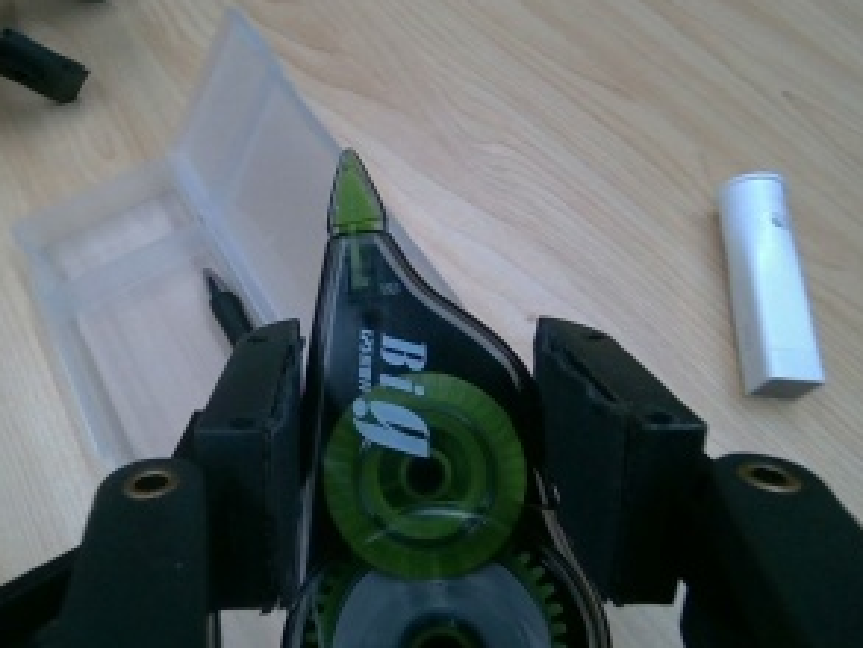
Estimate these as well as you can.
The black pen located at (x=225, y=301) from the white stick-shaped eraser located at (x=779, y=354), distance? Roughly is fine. 21 centimetres.
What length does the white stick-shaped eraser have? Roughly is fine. 9 centimetres.
